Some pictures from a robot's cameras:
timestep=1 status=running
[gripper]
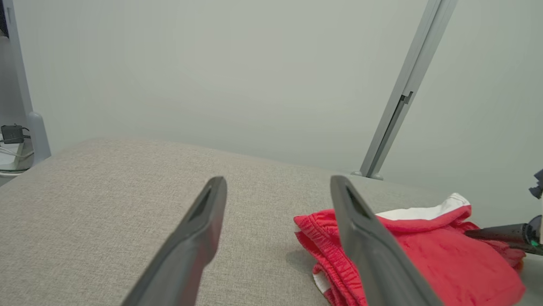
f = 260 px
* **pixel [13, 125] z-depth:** 102 centimeters.
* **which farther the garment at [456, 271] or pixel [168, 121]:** Pixel [168, 121].
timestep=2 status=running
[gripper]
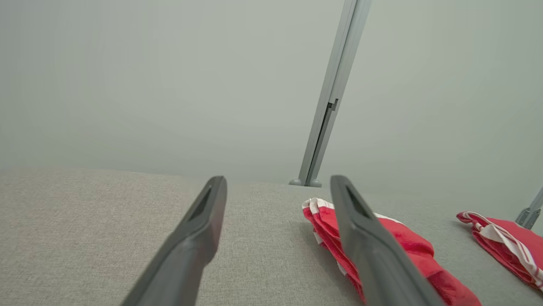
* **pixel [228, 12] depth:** 62 centimeters.
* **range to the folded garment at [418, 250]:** 32 centimeters.
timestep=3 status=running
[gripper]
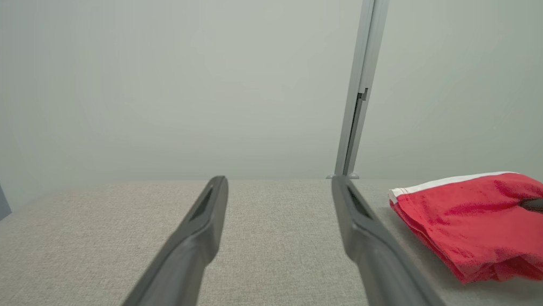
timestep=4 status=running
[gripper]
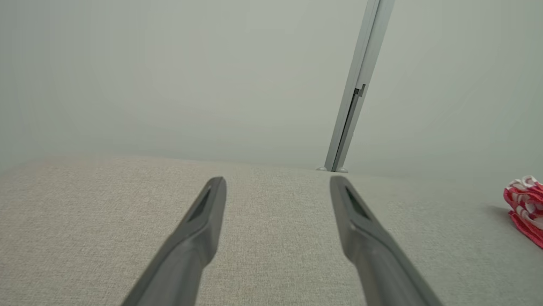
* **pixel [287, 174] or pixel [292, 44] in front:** Pixel [287, 174].
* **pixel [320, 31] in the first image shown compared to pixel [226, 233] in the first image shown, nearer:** Pixel [226, 233] in the first image shown.
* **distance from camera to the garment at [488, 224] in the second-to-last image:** 27 centimeters.
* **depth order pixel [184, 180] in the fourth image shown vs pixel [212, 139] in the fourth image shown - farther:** Pixel [212, 139] in the fourth image shown.
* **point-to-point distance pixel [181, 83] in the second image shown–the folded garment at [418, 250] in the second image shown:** 61 centimeters.
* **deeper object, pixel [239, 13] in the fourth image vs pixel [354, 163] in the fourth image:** Pixel [354, 163] in the fourth image.
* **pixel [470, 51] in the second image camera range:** 75 centimeters.
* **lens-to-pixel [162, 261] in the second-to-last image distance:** 7 centimeters.
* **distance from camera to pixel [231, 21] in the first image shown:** 64 centimeters.
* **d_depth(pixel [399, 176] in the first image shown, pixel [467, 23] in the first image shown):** 19 centimeters.
